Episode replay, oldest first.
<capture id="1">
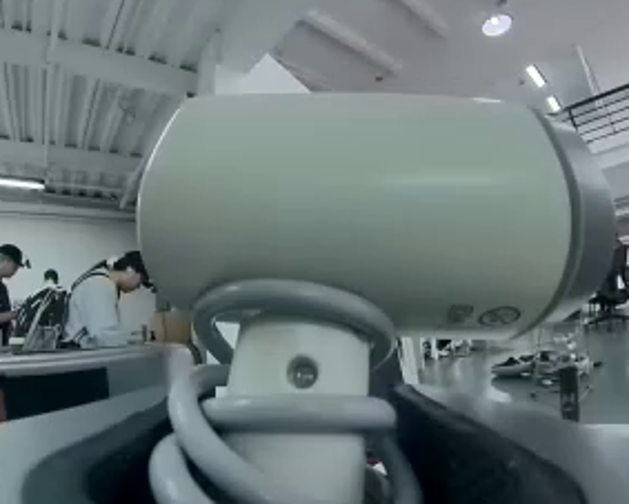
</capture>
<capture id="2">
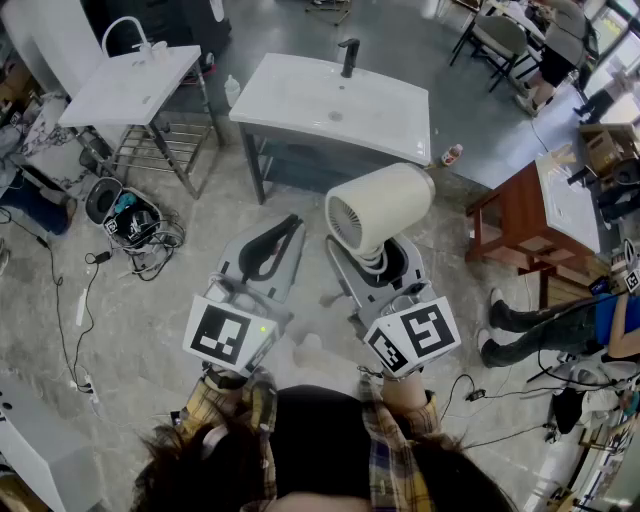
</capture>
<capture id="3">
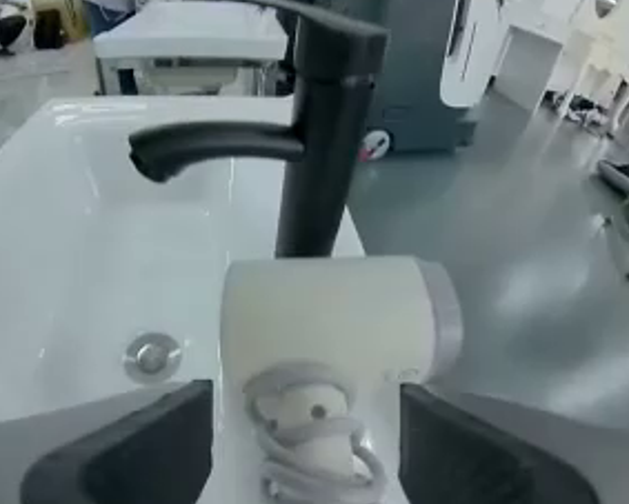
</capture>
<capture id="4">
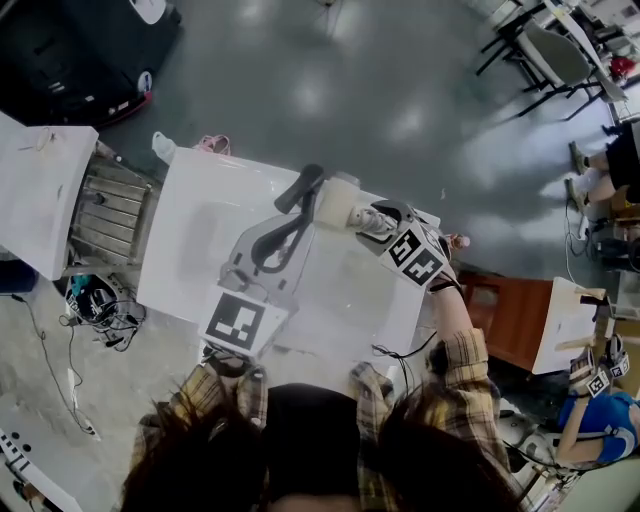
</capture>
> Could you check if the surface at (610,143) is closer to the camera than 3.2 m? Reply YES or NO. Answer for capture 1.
NO
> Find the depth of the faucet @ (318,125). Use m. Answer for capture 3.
0.15 m
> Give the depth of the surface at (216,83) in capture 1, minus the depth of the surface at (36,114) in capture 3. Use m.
1.42 m
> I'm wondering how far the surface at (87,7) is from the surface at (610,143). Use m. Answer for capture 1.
6.66 m
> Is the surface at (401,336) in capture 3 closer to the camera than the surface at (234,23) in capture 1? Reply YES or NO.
YES
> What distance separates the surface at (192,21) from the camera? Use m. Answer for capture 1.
1.68 m
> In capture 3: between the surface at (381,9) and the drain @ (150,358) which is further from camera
the surface at (381,9)
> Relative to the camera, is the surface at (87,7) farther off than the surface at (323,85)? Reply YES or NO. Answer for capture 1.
NO
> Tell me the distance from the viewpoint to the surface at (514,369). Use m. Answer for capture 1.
2.45 m
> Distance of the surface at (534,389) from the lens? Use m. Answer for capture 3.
0.72 m
